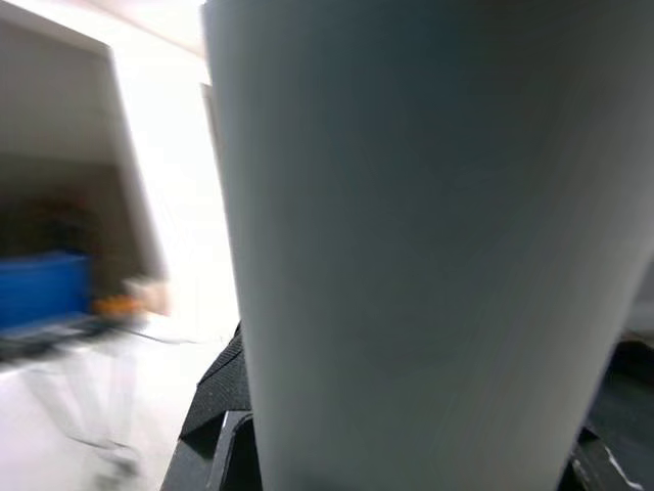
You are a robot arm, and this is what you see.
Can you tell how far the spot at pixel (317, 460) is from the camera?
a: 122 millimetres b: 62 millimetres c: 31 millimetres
b: 62 millimetres
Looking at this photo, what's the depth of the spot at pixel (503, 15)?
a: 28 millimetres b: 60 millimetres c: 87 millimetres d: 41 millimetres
d: 41 millimetres
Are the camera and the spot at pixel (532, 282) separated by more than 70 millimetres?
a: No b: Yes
a: No
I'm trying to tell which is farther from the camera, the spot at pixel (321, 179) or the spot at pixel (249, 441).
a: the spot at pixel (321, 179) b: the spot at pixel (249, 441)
b: the spot at pixel (249, 441)
